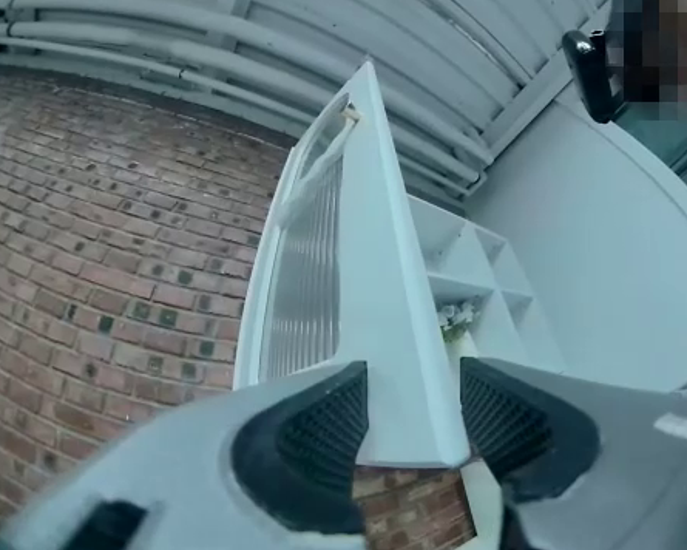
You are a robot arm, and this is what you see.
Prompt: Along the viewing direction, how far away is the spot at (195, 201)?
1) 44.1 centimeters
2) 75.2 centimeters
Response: 2) 75.2 centimeters

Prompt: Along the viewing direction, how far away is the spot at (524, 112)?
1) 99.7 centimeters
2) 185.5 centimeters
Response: 1) 99.7 centimeters

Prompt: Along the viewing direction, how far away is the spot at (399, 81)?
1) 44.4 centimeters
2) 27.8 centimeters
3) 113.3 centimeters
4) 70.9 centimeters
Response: 3) 113.3 centimeters

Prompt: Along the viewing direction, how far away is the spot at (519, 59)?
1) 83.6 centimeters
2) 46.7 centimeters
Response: 1) 83.6 centimeters

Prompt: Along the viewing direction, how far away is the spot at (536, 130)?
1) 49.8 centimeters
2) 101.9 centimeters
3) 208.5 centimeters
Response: 2) 101.9 centimeters

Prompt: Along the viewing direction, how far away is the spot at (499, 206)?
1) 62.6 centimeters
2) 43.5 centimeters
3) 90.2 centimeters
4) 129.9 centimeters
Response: 4) 129.9 centimeters

